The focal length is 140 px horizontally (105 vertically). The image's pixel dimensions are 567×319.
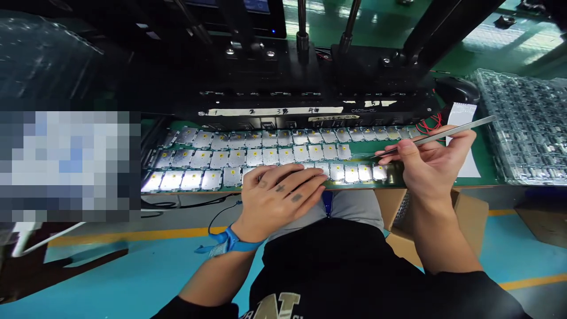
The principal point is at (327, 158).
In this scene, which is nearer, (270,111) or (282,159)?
(270,111)

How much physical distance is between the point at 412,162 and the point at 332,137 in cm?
12.5

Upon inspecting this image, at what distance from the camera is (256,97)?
0.17 meters

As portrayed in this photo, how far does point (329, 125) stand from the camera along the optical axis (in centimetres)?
23.4

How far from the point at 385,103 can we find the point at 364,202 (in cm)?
38.2

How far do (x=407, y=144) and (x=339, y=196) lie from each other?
0.38 metres

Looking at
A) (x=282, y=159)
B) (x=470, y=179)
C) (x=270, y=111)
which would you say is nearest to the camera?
(x=270, y=111)

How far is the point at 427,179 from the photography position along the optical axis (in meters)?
0.16

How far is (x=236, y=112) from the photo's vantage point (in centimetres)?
16.5

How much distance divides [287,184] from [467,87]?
411mm

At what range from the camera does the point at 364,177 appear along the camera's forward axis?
8.59 inches

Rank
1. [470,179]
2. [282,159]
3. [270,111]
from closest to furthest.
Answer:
[270,111] < [282,159] < [470,179]

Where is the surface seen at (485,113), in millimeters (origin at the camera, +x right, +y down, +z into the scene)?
(320, -122, 280)

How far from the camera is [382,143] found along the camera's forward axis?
0.797ft

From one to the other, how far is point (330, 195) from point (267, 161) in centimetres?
42.3

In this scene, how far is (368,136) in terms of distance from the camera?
24.2cm

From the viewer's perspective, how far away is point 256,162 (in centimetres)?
20.0

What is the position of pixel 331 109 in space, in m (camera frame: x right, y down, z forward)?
(0.005, -0.087, 0.186)

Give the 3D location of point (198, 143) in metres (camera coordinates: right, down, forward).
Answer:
(-0.184, -0.028, 0.197)

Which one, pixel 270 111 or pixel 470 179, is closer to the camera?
pixel 270 111

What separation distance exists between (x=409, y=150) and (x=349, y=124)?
117 mm

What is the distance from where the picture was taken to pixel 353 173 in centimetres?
21.7
